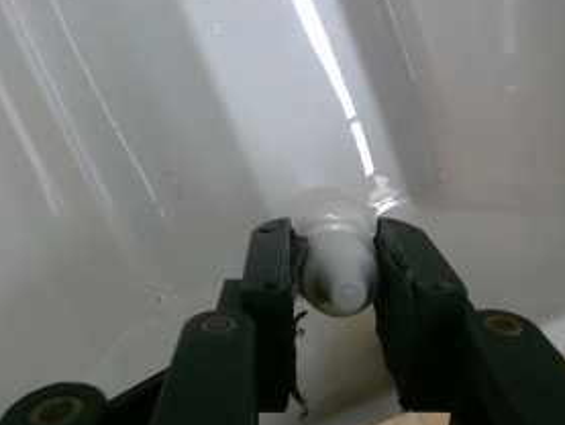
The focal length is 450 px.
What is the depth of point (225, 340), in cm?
6.8
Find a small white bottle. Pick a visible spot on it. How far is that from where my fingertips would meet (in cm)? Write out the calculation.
Where the fingertips would meet: pixel (334, 258), depth ≈ 11.2 cm
Small white bottle: pixel (333, 219), depth ≈ 11.1 cm
Forward = object depth - fingertip depth = 11.1 - 11.2 = -0.1 cm
Right of the fingertips ≈ 0.0 cm
Down from the fingertips ≈ -1.0 cm
Total distance = √(forward² + right² + down²) = √((-0.1)² + 0.0² + (-1.0)²) = 1.0 cm
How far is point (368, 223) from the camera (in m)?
0.117
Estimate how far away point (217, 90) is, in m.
0.196
